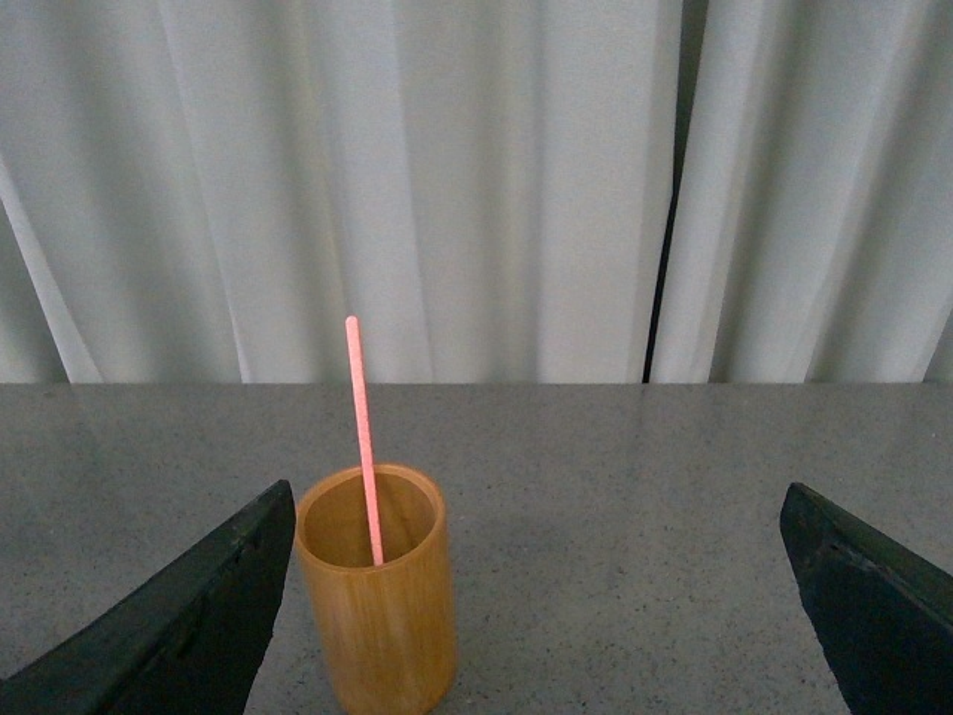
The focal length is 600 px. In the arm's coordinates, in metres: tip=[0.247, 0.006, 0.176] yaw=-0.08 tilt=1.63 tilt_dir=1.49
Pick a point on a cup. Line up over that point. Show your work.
Cup: at (384, 617)
Where the gripper would land: below the image
Error right in the image ≈ -0.058 m
Error up in the image ≈ 0.120 m
Image right, in the arm's axes = (cos(yaw), sin(yaw)) = (cos(-0.08), sin(-0.08)) = (0.997, -0.080)
Image up, in the arm's axes = (-sin(yaw), cos(yaw)) = (0.080, 0.997)
Move = error right × image right + error up × image up = -0.058 × (0.997, -0.080) + 0.120 × (0.080, 0.997) = (-0.048, 0.124) m
New position = tip + move = (0.247, 0.006) + (-0.048, 0.124) = (0.199, 0.130) m
Distance to move = √((-0.048)² + 0.124²) = 0.133 m
Lined up before the move (within 0.02 m)? 0.133 ≥ 0.02, so no
